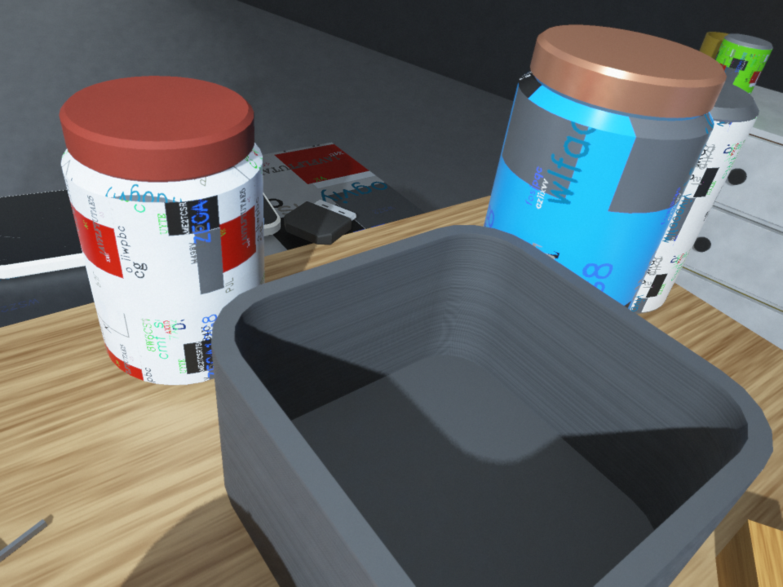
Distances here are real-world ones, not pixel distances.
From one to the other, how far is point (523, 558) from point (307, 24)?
3857 mm

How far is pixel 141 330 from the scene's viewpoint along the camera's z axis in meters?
0.238

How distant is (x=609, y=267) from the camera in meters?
0.250

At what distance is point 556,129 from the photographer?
0.226 metres

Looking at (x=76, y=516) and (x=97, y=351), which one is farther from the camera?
(x=97, y=351)

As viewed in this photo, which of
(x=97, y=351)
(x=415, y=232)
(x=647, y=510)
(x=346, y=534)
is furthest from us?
(x=415, y=232)

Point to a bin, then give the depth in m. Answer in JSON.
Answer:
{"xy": [471, 424], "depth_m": 0.261}

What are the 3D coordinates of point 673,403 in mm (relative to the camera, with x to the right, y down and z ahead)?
(99, 39, 211)

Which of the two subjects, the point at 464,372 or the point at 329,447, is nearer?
the point at 329,447

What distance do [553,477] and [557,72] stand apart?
15.9 centimetres

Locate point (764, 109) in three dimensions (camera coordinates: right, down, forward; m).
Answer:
(0.653, -0.322, 1.045)

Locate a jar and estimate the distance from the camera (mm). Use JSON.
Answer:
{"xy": [164, 215], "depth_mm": 206}

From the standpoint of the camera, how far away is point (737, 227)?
1.027 meters

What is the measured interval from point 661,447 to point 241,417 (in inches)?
5.99

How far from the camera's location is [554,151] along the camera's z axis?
230mm

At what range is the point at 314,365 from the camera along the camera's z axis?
241 mm

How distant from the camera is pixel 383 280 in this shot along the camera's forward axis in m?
0.238

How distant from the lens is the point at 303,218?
370 millimetres

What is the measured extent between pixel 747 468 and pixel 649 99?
0.125 metres
